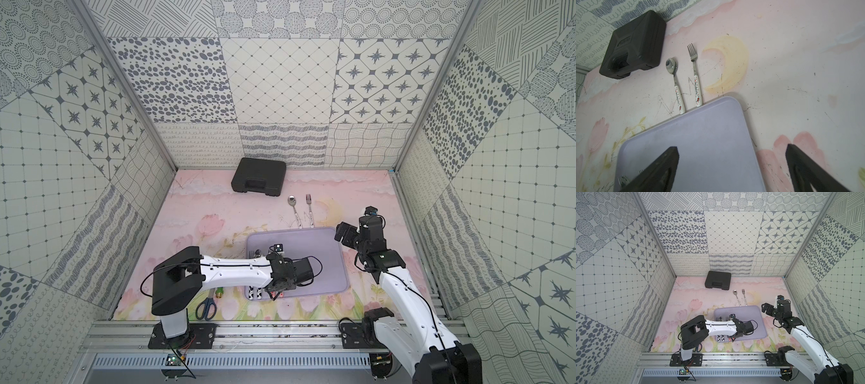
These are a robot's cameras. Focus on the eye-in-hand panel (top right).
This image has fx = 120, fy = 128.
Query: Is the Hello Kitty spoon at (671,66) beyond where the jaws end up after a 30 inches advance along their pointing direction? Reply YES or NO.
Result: NO
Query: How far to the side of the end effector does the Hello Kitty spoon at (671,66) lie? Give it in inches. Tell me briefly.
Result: Should be 7.1 inches to the left.
